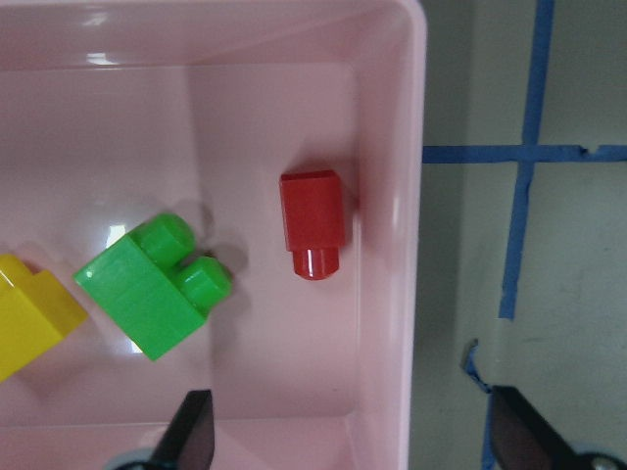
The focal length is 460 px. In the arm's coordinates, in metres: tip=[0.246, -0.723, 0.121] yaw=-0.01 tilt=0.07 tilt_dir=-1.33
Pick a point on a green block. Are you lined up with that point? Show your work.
Green block: at (158, 299)
Going straight down, the gripper lands at: (331, 294)
Error right in the picture ≈ -0.094 m
Error up in the picture ≈ 0.012 m
Picture right, in the arm's axes = (cos(yaw), sin(yaw)) = (cos(-0.01), sin(-0.01)) = (1.000, -0.010)
Picture up, in the arm's axes = (-sin(yaw), cos(yaw)) = (0.010, 1.000)
Move = error right * picture right + error up * picture up = -0.094 * (1.000, -0.010) + 0.012 * (0.010, 1.000) = (-0.094, 0.013) m
Goal = tip + move = (0.246, -0.723) + (-0.094, 0.013) = (0.152, -0.710) m
Distance to move = sqrt((-0.094)^2 + 0.013^2) = 0.095 m
Lined up (within 0.02 m)? 0.095 >= 0.02, so no
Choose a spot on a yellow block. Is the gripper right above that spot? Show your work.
Yellow block: at (40, 312)
Going straight down, the gripper lands at: (331, 294)
Error right in the picture ≈ -0.159 m
Error up in the picture ≈ 0.005 m (as if seen from straight overhead; perspective puts the point's pixel below the landing spot)
Picture right, in the arm's axes = (cos(yaw), sin(yaw)) = (cos(-0.01), sin(-0.01)) = (1.000, -0.010)
Picture up, in the arm's axes = (-sin(yaw), cos(yaw)) = (0.010, 1.000)
Move = error right * picture right + error up * picture up = -0.159 * (1.000, -0.010) + 0.005 * (0.010, 1.000) = (-0.159, 0.007) m
Goal = tip + move = (0.246, -0.723) + (-0.159, 0.007) = (0.087, -0.716) m
Distance to move = sqrt((-0.159)^2 + 0.007^2) = 0.159 m
Lined up (within 0.02 m)? 0.159 >= 0.02, so no
